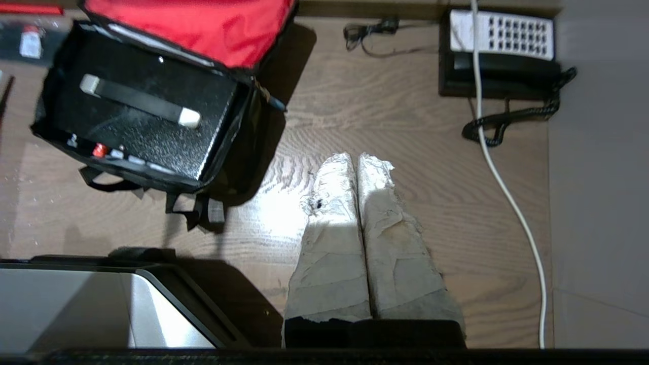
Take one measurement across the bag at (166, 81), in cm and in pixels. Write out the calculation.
Physical span ≈ 32.5 cm
Edges: (66, 38), (257, 121)
Span in the image = √((257 - 66)² + (121 - 38)²) = 208 px
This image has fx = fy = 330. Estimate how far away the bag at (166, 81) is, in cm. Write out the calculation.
Distance from the camera = focal length · physical span / span in the image = 330 · 32.5 / 208 = 51.6 cm
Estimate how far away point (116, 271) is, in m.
0.371
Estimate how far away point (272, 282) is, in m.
0.614
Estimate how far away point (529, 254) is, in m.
0.614
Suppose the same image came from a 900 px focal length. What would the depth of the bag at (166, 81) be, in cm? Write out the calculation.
Distance from the camera = focal length · physical span / span in the image = 900 · 32.5 / 208 = 140.6 cm
